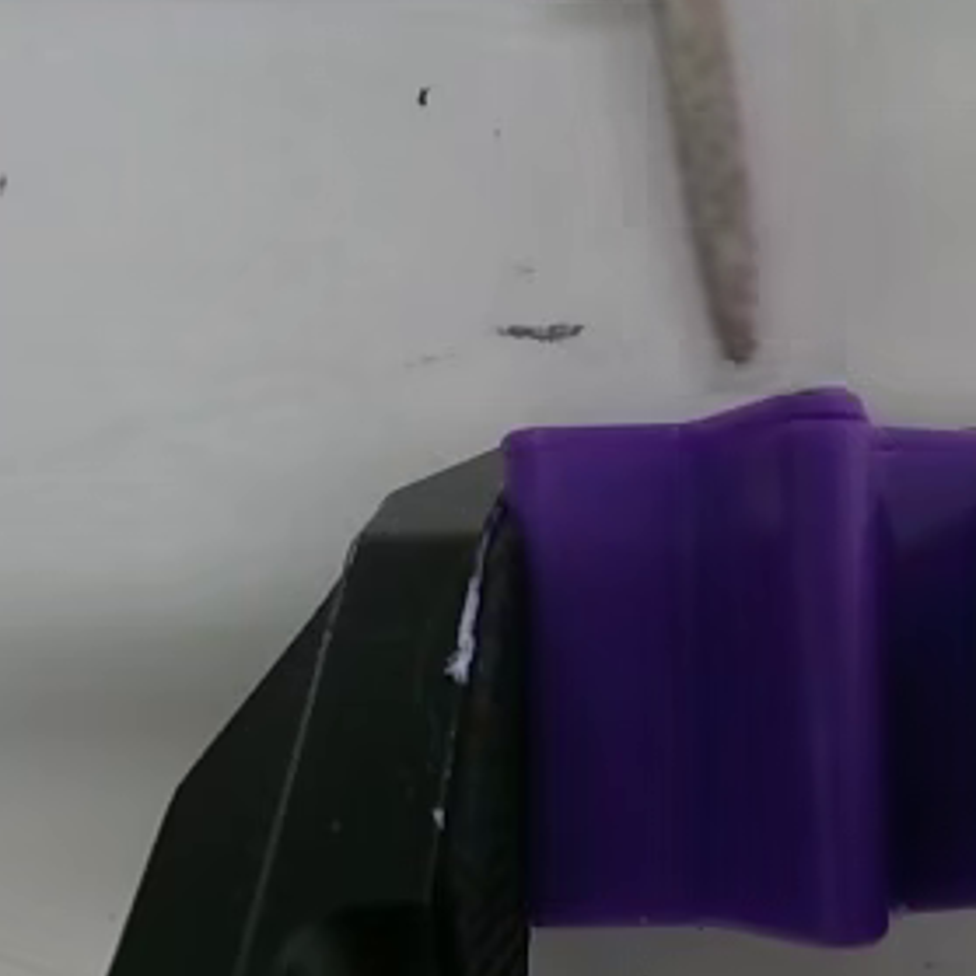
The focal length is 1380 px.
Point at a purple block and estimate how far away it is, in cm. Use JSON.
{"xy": [774, 659], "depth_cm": 7.6}
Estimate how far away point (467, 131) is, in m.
0.107
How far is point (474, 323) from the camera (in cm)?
10.4
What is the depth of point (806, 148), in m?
0.107
